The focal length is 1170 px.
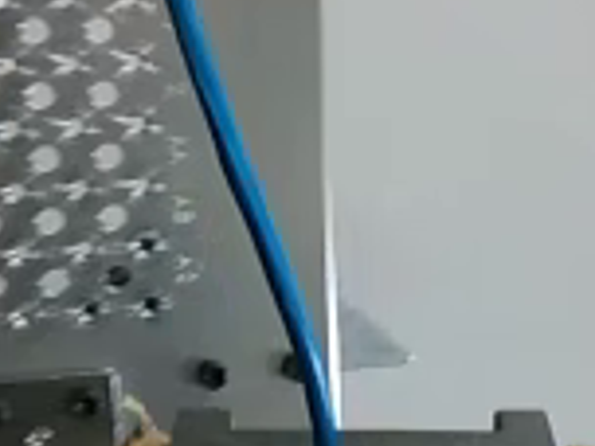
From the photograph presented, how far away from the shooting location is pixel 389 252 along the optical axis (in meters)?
1.070

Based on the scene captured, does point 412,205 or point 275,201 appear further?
point 412,205

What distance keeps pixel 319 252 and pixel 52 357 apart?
0.095 meters

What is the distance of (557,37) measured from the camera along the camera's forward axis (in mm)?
1095

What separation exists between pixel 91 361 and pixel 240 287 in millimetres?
55

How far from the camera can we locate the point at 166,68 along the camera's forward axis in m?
0.389

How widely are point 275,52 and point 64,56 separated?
68 mm

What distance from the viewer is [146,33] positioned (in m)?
0.387

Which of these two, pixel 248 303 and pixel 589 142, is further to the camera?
pixel 589 142

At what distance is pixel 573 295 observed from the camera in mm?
1099

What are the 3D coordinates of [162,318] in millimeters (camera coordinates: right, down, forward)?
(-45, 32, 395)

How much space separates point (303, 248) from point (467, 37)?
2.349ft

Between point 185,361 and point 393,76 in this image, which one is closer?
point 185,361

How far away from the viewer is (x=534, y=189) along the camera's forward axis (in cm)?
109.0

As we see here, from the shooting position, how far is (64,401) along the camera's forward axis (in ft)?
1.269

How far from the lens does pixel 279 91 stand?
1.299 ft

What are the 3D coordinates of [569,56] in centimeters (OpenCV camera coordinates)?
(25.3, -15.4, 109.7)

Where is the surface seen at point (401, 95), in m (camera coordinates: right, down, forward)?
(0.094, -0.114, 1.067)

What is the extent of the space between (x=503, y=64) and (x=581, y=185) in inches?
5.33

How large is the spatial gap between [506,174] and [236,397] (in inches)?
28.51

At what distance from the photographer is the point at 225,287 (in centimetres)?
39.8
